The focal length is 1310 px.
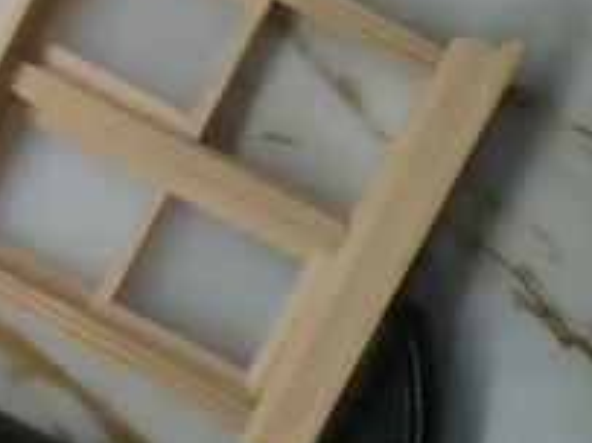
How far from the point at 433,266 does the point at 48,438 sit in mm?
137

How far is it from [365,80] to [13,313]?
13.7 centimetres

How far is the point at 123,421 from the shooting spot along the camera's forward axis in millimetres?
440

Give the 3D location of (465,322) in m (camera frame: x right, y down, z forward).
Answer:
(0.054, 0.033, 0.422)

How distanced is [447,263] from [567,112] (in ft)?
0.20

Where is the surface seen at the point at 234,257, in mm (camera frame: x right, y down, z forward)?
(-19, 12, 427)

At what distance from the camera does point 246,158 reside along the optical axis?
0.43 m

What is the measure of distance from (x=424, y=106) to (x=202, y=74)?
7.2cm

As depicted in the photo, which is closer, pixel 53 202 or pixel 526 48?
pixel 526 48

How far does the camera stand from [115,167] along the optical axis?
17.00 inches

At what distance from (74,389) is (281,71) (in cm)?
12.3

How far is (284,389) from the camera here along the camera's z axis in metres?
0.41

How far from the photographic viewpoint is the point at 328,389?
0.41m

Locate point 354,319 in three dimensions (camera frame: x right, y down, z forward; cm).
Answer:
(1.8, 3.0, 40.5)

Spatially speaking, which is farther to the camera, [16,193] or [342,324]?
[16,193]

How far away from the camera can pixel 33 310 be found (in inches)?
16.81

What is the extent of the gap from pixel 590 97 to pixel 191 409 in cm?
16.4

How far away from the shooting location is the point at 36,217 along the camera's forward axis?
1.434ft

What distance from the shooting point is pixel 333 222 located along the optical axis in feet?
1.35

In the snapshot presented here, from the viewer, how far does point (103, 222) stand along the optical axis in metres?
0.43
